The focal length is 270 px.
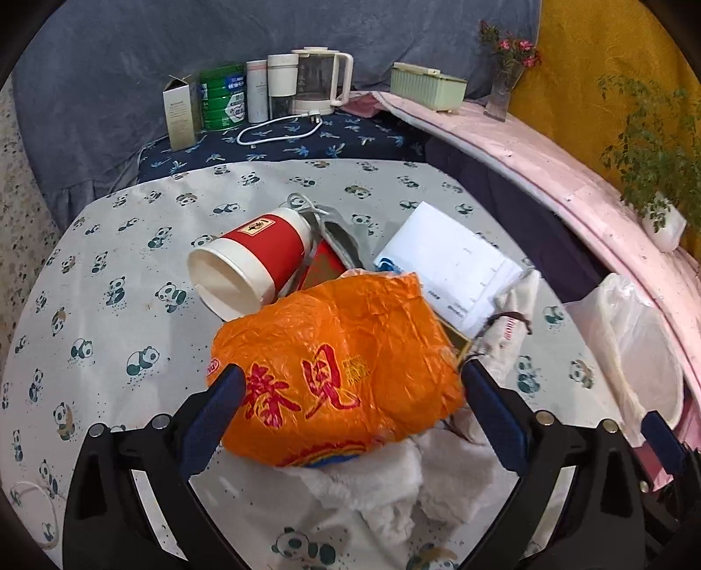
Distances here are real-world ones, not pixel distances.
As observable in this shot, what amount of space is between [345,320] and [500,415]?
0.276 feet

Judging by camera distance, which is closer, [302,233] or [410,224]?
[302,233]

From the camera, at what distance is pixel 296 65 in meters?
0.52

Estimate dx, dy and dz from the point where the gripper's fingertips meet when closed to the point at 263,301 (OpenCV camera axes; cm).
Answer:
(-5.2, -2.5, 2.5)

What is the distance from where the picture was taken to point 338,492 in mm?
120

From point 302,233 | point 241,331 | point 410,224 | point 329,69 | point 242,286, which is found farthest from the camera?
point 329,69

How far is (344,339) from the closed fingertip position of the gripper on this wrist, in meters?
0.008

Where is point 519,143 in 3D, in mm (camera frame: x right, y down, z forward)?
(473, -396, 572)

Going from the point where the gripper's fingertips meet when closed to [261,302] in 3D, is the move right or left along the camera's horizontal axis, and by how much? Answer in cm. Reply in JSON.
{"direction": "left", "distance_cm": 5.3}

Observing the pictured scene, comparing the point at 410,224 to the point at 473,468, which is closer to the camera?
the point at 473,468

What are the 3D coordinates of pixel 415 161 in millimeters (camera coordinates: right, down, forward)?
(176, -334, 665)

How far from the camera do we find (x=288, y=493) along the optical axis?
0.12 meters

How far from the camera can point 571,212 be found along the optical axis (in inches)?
13.06

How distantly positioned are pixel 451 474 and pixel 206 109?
0.84 meters

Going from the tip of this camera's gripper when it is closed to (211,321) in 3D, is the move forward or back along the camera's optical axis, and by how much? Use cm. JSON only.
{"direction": "forward", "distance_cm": 5.7}

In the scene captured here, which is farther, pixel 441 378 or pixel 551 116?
pixel 551 116

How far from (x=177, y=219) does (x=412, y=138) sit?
1.985ft

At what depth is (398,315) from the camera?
117 mm

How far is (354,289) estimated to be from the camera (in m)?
0.13

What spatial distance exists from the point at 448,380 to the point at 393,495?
7.6 centimetres

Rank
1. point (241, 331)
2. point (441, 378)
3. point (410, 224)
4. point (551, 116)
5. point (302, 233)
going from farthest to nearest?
point (551, 116) → point (410, 224) → point (302, 233) → point (241, 331) → point (441, 378)

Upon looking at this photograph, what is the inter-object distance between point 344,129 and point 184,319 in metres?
0.61

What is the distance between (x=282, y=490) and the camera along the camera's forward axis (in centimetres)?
11.7

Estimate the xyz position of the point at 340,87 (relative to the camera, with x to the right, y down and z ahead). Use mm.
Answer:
(-32, -569, 630)

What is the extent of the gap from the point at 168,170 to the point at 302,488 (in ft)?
1.85

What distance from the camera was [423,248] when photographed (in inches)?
8.82

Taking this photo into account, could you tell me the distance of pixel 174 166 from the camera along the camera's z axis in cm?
42.1
